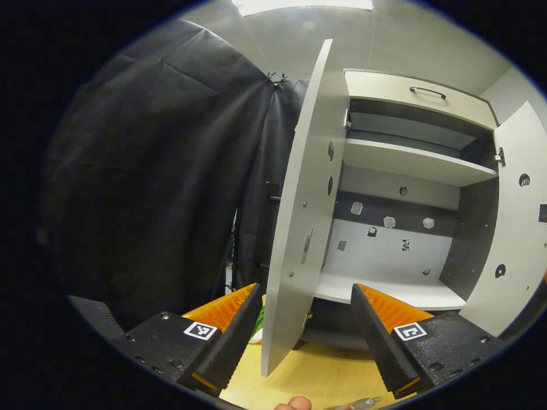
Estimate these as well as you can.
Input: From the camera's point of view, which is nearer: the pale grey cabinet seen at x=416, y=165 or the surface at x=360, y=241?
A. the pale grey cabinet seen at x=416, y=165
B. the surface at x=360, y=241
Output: A.
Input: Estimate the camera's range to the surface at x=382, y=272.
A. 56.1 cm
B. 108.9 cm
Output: A.
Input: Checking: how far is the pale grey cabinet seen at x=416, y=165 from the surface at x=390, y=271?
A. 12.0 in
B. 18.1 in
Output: B.
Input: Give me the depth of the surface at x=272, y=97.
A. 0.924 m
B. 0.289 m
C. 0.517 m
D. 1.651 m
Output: A.
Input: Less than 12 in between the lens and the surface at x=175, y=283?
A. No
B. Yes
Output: A.
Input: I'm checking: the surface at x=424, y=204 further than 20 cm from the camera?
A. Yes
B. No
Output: A.
